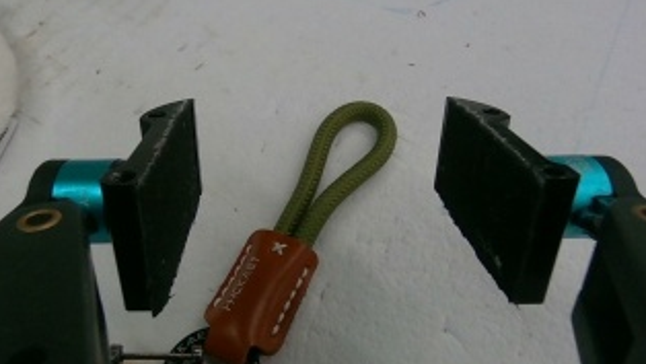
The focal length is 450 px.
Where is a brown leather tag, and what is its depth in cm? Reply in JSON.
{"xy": [252, 307], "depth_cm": 12.2}
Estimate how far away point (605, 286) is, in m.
0.069
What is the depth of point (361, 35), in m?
0.200
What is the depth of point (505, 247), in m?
0.085
